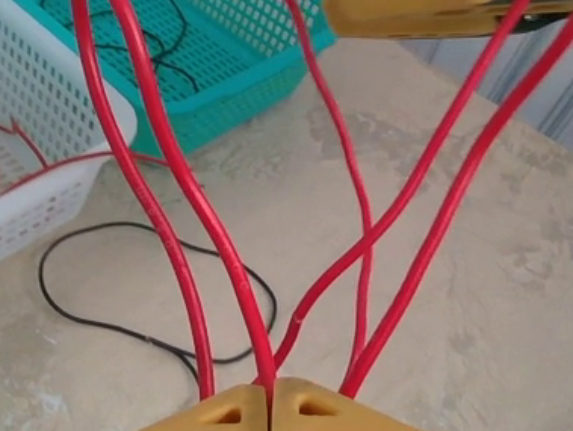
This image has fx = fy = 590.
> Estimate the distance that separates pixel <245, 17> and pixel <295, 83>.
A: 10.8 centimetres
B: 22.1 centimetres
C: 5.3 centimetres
A
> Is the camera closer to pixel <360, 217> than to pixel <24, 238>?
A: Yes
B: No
B
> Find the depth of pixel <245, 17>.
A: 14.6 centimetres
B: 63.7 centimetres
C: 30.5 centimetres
B
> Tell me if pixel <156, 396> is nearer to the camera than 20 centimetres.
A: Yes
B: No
B
